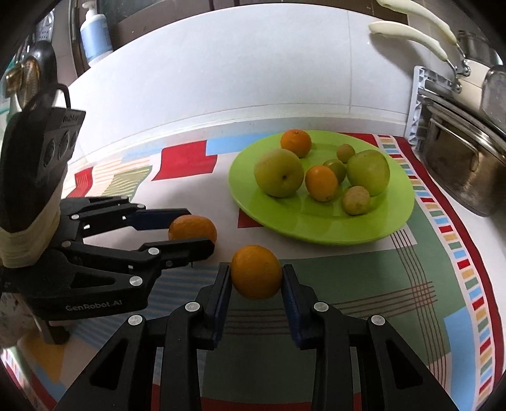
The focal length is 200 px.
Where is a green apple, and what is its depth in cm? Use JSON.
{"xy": [278, 170], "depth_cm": 17.4}
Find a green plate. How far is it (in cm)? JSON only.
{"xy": [304, 218], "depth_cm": 16.9}
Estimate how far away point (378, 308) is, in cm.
11.2
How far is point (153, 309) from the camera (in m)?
0.13
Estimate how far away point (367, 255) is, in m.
0.14
